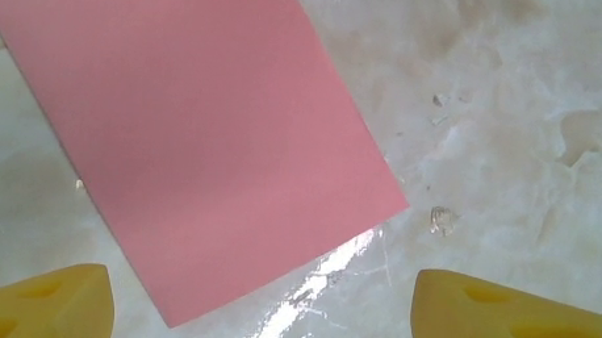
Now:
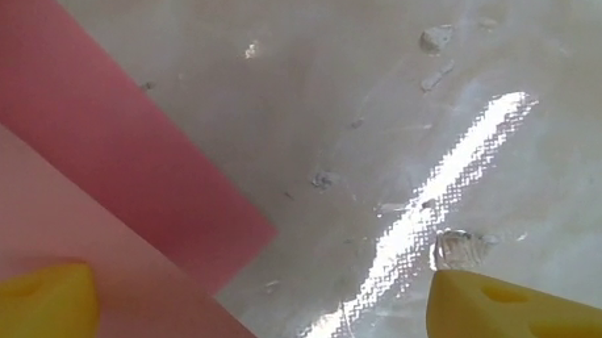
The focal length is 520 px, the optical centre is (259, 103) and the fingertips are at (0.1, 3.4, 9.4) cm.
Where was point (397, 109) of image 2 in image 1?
[419, 131]
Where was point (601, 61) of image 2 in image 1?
[510, 133]
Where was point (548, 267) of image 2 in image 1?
[484, 239]
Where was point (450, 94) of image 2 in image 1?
[444, 130]
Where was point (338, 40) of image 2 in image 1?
[396, 86]
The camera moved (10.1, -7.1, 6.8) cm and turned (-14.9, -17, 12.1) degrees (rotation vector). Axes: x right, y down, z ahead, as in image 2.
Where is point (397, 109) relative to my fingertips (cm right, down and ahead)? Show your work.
In image 1: (419, 131)
Lens distortion: small
With the camera's turn undone = (419, 131) rotated by (14.9, 17, -12.1) degrees = (607, -72)
Disparity in x = 607 − 397 = 210 px
Pixels from centre = 607 − 259 = 348 px
Depth = (focal length × move right − pixels from centre × move ahead) ÷ disparity = (520 × 10.1 − 348 × 6.8) ÷ 210 = (5252 − 2366.4) ÷ 210 = 2885.6 ÷ 210 = 13.7 cm
Right of the camera = (x − centre x) × depth ÷ focal length = (397 − 259) × 13.7 ÷ 520 = 3.6 cm
Down from the camera = (y − centre y) × depth ÷ focal length = (109 − 103) × 13.7 ÷ 520 = 0.2 cm
Offset = (right, down, depth) − fingertips = (3.6, 0.2, 13.7) − (0.1, 3.4, 9.4) = (3.5, -3.2, 4.3) cm
Between the fingers? no
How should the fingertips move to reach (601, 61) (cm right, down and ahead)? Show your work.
In image 1: (510, 133)
Lens distortion: small
With the camera's turn undone = (510, 133) rotated by (14.9, 17, -12.1) degrees = (740, -101)
Disparity in y = -101 − 61 = -162 px
Pixels from centre = -101 − 103 = -204 px
Depth = (focal length × move down − pixels from centre × move ahead) ÷ disparity = (520 × (-7.1) − (-204) × 6.8) ÷ (-162) = (-3692 − (-1387.2)) ÷ (-162) = -2304.8 ÷ (-162) = 14.2 cm
Right of the camera ≈ 9.5 cm
Down from the camera ≈ -1.2 cm
Offset = (right, down, depth) − fingertips = (9.5, -1.2, 14.2) − (0.1, 3.4, 9.4) = (9.4, -4.6, 4.8) cm
Between the fingers? no
